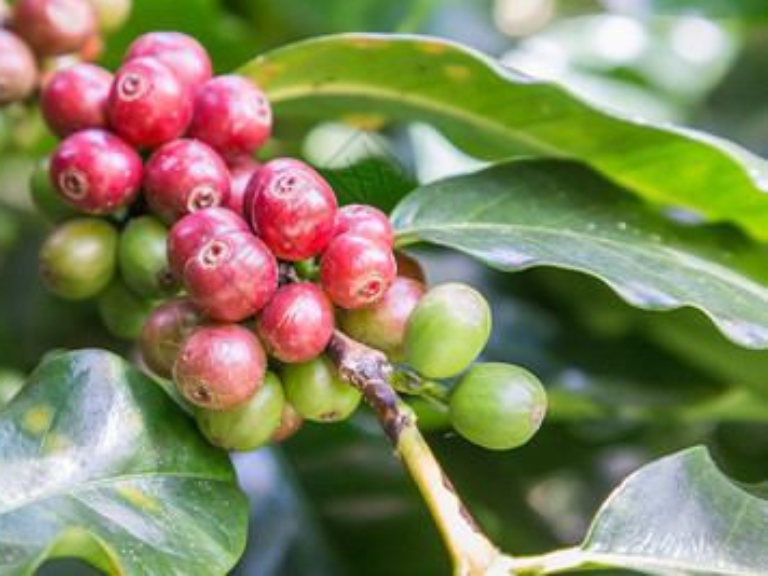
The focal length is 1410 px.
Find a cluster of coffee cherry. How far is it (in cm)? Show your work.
Pixel: (240, 253)
Edges: (42, 102), (520, 443)
Apparent size = √((520 - 42)² + (443 - 102)²) = 587 px
Physical size ≈ 9.2 cm
Distance from the camera = focal length × physical size / apparent size = 1410 × 9.2 / 587 = 22.1 cm
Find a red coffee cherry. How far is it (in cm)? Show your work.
Pixel: (294, 212)
Edges: (277, 169), (311, 255)
Apparent size = √((311 - 277)² + (255 - 169)²) = 92 px
Physical size ≈ 1.4 cm
Distance from the camera = focal length × physical size / apparent size = 1410 × 1.4 / 92 = 21.5 cm
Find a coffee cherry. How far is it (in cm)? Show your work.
Pixel: (497, 406)
Edges: (449, 406), (544, 406)
Apparent size = 544 - 449 = 95 px
Physical size ≈ 1.4 cm
Distance from the camera = focal length × physical size / apparent size = 1410 × 1.4 / 95 = 20.8 cm
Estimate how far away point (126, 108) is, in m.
0.23
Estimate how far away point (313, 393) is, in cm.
21.6
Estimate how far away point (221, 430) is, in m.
0.22
